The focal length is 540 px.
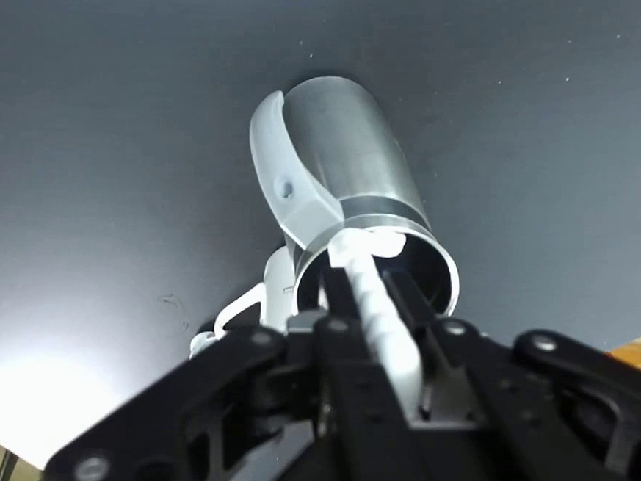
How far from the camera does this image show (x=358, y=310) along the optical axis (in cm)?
14.2

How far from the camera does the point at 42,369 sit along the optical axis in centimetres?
59.2

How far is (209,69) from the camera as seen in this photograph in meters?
0.437

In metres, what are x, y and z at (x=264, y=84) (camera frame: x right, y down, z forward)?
(-0.047, -0.131, 0.449)

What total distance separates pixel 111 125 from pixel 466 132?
0.311m

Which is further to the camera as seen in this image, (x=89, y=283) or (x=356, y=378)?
(x=89, y=283)

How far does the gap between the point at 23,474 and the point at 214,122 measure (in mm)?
1776

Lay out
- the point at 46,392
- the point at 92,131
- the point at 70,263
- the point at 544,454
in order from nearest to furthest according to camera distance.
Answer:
the point at 544,454 < the point at 92,131 < the point at 70,263 < the point at 46,392

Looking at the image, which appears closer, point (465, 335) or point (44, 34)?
point (465, 335)

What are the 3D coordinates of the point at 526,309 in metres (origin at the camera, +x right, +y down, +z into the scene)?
(0.224, 0.076, 0.614)

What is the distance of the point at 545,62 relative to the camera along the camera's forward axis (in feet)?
1.530

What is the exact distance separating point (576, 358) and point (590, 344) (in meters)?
0.596

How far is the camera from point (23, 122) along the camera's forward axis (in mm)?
442

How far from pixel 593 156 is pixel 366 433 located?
50.9 centimetres

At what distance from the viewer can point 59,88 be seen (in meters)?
0.431

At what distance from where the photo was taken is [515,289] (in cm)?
59.7

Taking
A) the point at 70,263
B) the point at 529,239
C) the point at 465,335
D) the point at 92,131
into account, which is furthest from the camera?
the point at 529,239

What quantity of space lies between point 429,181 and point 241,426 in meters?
0.422

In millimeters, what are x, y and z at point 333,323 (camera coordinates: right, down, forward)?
(3, 20, 130)

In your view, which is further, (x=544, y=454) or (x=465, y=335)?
(x=465, y=335)

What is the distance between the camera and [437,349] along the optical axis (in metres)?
0.123

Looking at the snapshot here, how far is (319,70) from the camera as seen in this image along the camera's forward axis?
0.448m

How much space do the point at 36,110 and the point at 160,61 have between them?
4.59 inches
